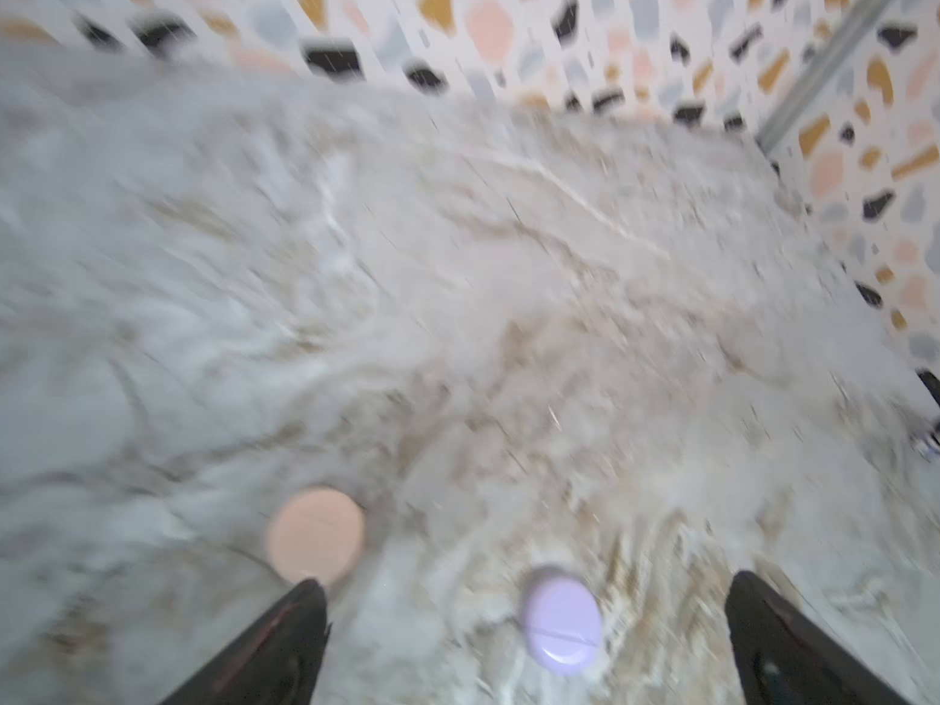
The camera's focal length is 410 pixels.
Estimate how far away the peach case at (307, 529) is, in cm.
22.9
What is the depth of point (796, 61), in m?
0.61
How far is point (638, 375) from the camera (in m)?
0.38
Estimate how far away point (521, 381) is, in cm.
33.7
